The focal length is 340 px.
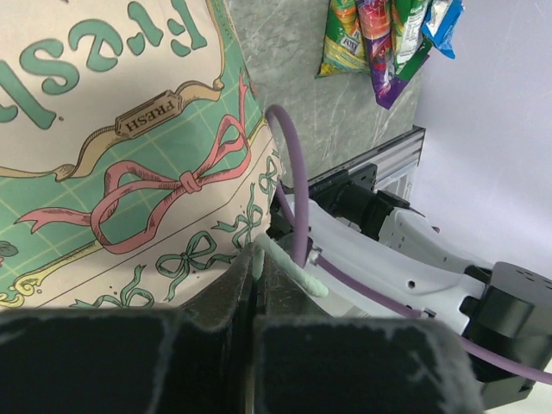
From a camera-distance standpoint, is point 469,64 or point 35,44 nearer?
point 35,44

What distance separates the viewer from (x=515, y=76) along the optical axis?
22.97 inches

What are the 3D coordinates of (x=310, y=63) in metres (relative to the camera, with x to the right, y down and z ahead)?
(0.045, -0.189, 0.435)

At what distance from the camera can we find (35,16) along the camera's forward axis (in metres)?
0.110

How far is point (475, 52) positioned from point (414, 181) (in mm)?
302

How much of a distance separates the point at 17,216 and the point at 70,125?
1.63 inches

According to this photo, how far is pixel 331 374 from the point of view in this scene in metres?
0.031

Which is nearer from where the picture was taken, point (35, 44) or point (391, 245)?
point (35, 44)

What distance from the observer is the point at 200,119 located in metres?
0.148

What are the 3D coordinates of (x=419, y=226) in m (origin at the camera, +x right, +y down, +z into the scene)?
(0.182, 0.021, 0.424)

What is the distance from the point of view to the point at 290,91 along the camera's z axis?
0.432m

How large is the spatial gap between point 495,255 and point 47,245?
33.34 inches

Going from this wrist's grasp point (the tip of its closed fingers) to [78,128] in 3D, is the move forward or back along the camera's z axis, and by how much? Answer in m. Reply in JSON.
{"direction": "back", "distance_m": 0.020}

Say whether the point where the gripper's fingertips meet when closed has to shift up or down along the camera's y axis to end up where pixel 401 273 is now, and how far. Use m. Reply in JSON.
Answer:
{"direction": "down", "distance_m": 0.027}

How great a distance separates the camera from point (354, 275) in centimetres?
25.7

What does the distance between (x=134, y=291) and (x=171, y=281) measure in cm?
1.7

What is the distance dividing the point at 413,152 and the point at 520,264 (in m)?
0.328

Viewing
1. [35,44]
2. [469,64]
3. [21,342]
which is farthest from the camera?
[469,64]

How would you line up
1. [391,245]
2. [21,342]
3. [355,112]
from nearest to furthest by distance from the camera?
[21,342] < [391,245] < [355,112]

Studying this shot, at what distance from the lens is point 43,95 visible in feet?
0.396

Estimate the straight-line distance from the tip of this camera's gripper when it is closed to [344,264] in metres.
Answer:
0.127

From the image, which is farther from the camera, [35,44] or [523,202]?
[523,202]

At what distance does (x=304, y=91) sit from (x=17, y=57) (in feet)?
1.224

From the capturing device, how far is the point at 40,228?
0.136m

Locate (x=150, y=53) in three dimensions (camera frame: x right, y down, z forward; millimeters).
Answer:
(-49, -62, 132)

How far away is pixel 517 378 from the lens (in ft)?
0.790

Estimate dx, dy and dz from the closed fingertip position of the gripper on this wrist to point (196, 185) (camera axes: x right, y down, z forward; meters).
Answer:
(-0.037, -0.030, 0.005)
